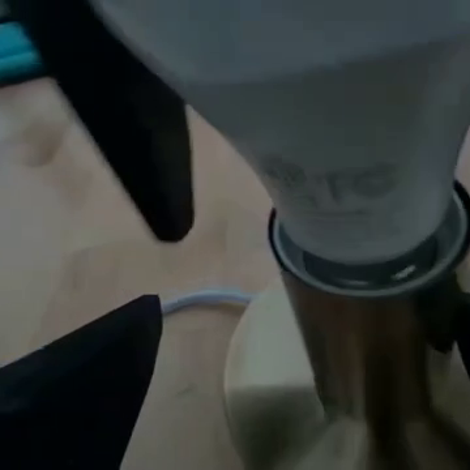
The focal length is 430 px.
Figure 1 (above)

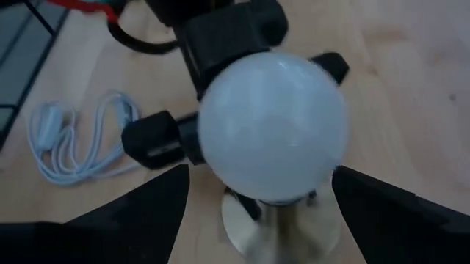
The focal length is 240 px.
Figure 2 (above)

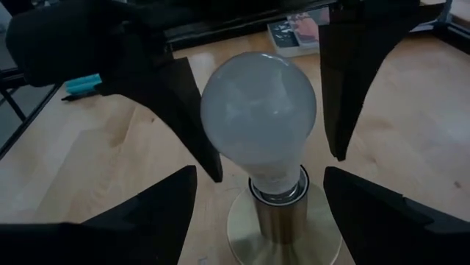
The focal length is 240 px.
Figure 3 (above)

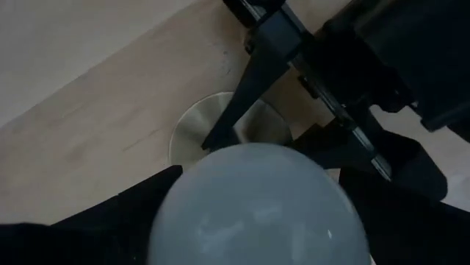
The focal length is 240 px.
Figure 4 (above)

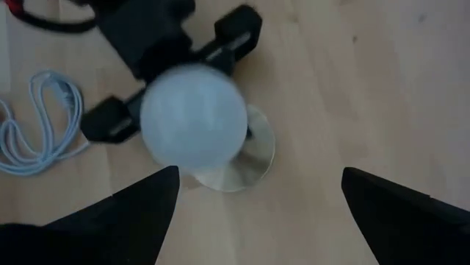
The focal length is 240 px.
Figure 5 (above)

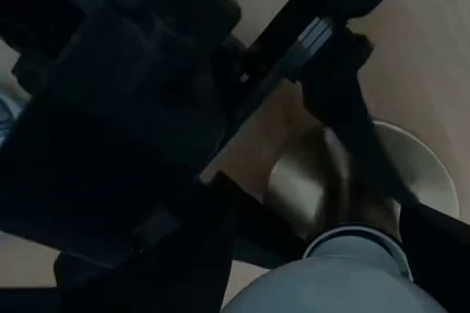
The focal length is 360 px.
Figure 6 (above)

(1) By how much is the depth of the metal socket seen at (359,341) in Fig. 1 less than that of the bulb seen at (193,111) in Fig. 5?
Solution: 4.4 centimeters
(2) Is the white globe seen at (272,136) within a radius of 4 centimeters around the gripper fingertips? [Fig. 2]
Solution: yes
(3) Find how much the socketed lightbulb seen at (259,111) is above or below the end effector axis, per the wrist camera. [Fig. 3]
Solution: 2.7 centimeters up
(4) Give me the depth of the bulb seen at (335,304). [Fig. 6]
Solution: 6.3 centimeters
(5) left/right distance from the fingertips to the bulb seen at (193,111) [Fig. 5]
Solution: 3.5 centimeters to the left
